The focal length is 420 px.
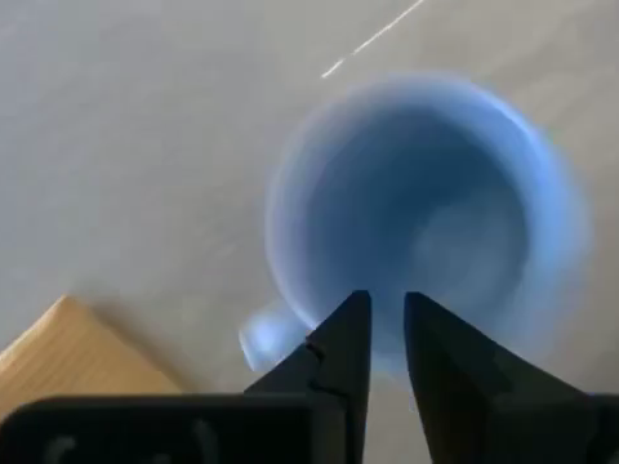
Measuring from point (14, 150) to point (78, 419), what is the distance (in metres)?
0.23

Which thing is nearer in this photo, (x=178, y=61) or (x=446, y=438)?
(x=446, y=438)

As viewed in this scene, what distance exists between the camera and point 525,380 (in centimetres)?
5.8

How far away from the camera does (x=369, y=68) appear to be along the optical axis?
242mm

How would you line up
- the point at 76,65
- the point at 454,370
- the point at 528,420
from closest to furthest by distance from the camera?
the point at 528,420, the point at 454,370, the point at 76,65

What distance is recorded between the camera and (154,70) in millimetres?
230

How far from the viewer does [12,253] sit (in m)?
0.23

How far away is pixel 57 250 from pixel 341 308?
7.70 inches

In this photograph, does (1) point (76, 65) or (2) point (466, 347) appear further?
(1) point (76, 65)

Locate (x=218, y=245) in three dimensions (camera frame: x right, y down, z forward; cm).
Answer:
(-5.0, 0.8, 24.0)

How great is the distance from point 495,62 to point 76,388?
0.966 feet

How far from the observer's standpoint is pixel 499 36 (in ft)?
0.82

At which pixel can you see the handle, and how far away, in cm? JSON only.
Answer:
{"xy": [262, 338], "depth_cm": 24.4}

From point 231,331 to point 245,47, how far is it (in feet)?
0.52

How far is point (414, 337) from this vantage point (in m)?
0.09

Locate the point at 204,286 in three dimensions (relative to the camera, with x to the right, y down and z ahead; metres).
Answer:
(-0.058, 0.031, 0.241)

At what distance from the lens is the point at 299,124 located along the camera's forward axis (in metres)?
0.24

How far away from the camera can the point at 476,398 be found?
0.190 ft
